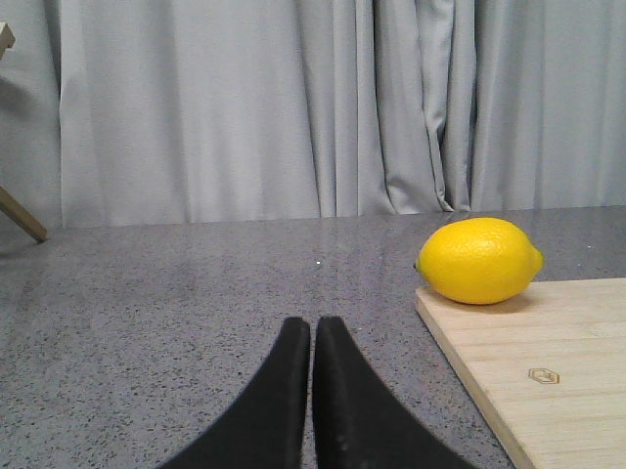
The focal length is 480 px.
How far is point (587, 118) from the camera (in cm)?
75.2
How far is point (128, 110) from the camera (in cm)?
67.3
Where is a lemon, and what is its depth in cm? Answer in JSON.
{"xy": [478, 260], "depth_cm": 35.1}
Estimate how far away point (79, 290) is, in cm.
48.1
